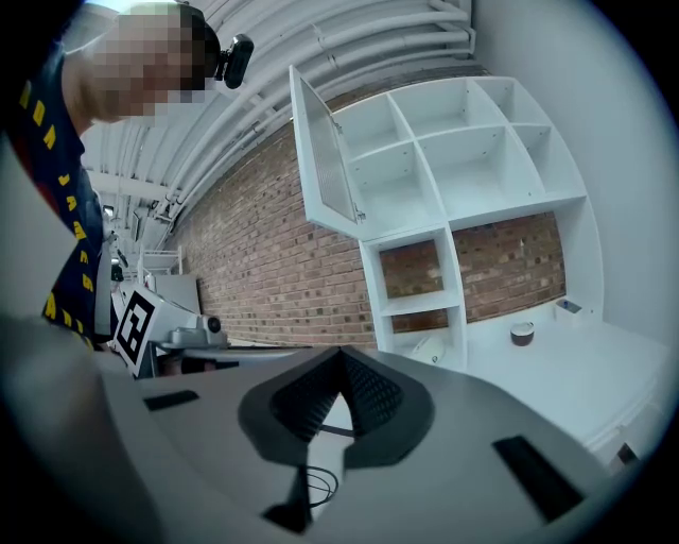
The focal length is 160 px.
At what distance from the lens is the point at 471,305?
2.144 ft

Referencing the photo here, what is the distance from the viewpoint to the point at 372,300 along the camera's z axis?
53.6 centimetres

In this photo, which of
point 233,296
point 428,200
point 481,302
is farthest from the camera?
point 233,296

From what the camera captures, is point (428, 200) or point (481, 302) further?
point (481, 302)

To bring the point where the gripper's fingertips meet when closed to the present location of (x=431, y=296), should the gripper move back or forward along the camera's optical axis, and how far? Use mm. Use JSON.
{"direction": "forward", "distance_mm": 477}

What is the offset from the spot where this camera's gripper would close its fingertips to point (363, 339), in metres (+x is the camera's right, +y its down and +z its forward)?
(0.141, 0.358, 0.770)

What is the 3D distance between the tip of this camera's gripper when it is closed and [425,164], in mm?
612

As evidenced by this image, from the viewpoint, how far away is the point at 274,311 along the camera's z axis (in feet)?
3.714

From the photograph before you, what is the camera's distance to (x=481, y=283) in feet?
2.086

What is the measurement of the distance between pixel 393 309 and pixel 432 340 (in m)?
0.213

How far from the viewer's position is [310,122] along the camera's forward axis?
345 mm

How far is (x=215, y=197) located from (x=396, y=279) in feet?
6.809

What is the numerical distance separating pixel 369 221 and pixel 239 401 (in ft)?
2.433

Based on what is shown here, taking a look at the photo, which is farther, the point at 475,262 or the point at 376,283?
the point at 475,262

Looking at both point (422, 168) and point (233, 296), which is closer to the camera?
point (422, 168)

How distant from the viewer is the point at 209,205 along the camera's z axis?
156.0cm

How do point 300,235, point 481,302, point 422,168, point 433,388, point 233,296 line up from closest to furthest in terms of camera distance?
1. point 433,388
2. point 422,168
3. point 481,302
4. point 300,235
5. point 233,296

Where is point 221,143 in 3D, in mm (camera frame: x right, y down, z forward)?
(-1096, -1148, 1045)

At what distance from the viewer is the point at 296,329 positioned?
3.464ft

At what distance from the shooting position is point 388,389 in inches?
2.40

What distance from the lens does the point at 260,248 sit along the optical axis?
1.177 metres

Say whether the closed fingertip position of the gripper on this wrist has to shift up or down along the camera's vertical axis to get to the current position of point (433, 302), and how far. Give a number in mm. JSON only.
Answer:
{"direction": "down", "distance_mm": 63}

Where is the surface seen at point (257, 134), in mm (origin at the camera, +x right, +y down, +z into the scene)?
(-785, -1270, 1151)

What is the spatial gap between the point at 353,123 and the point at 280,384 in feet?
3.216

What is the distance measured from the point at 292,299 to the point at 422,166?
3.375 feet

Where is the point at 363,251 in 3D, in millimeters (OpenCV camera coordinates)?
(80, -60, 547)

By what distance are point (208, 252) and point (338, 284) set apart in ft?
5.428
